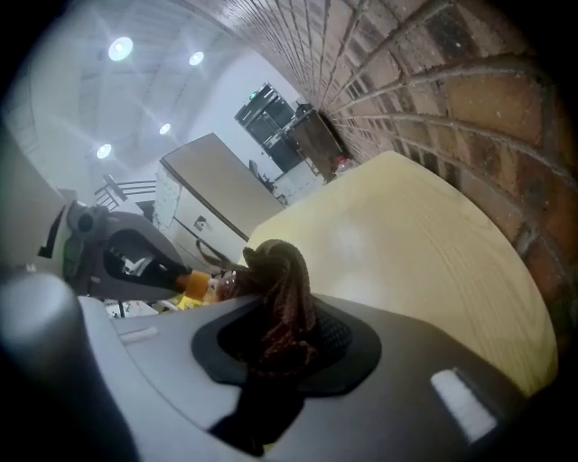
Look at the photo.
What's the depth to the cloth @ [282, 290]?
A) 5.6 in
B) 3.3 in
B
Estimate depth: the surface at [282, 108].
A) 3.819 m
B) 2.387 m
A
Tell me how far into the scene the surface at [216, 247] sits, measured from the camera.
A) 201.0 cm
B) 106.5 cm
A
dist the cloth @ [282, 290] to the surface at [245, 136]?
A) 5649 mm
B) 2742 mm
A
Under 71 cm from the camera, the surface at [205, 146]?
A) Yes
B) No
B
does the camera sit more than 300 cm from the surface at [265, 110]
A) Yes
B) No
A
